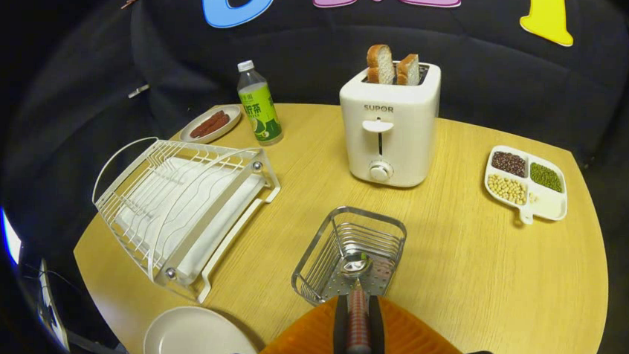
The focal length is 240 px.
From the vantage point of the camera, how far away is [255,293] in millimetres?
259

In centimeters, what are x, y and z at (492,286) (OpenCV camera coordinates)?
(18.9, 13.4, 18.5)

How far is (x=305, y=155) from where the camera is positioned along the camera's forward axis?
17.78 inches

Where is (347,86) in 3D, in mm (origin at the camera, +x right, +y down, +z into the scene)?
(37, -135, 294)

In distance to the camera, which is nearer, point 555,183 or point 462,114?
point 555,183

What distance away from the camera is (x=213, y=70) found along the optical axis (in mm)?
730

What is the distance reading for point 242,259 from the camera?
30.4 cm

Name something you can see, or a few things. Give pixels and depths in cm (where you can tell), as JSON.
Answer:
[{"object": "dish rack", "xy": [184, 206], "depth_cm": 40.2}, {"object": "spoon", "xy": [357, 298]}, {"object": "plate", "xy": [191, 347], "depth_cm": 21.0}, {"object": "basket", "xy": [350, 253]}, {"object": "toaster", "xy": [389, 124], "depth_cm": 26.1}, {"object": "table", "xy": [488, 283], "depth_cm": 19.0}]

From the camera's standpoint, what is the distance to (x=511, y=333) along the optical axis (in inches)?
5.24

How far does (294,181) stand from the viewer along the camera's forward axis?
40.2cm

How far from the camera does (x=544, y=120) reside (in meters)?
0.403

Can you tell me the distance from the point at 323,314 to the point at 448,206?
0.254 meters

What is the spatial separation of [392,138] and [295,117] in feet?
1.153

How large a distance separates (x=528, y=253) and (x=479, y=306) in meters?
0.106

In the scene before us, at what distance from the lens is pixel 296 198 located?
36.9 cm

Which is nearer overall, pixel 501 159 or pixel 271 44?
pixel 501 159

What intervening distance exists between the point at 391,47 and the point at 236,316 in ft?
2.127
